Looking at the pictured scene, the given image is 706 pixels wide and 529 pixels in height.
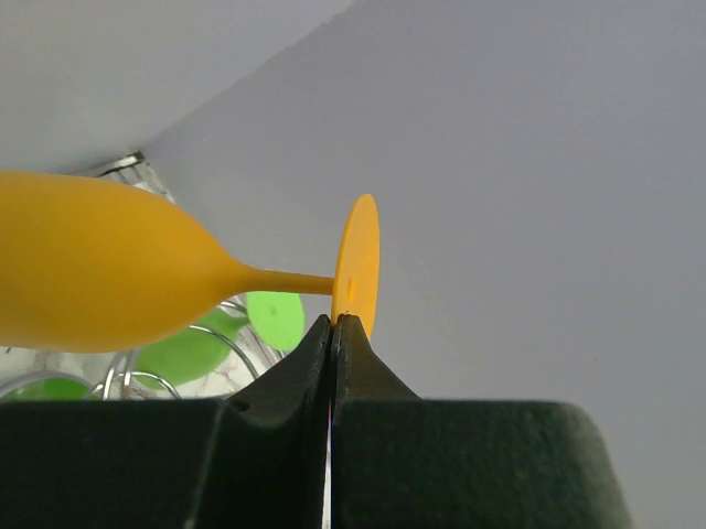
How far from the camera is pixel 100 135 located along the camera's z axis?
47.3 centimetres

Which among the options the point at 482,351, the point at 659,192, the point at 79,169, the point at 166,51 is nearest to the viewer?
the point at 166,51

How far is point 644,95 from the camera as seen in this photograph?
1.545ft

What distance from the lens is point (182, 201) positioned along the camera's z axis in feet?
2.29

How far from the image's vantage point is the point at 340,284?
143 mm

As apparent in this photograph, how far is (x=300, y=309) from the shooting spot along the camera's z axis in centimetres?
41.6

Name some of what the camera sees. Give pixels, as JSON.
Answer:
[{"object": "orange wine glass", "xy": [100, 265]}]

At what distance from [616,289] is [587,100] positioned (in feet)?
0.81

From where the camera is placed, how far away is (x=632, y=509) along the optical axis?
2.359 feet

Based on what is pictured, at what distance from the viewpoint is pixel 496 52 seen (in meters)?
0.49

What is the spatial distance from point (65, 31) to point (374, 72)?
360 mm

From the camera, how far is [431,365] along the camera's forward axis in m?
0.70

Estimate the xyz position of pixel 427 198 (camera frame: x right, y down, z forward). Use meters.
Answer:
(0.095, -0.097, 0.586)

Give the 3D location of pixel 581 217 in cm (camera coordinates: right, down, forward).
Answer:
(28.4, -6.7, 54.2)

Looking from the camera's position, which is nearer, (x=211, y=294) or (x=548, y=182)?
(x=211, y=294)

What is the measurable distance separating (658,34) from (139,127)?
1.945 ft

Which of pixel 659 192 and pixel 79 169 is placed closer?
pixel 659 192

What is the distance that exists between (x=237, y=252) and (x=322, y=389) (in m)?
0.66
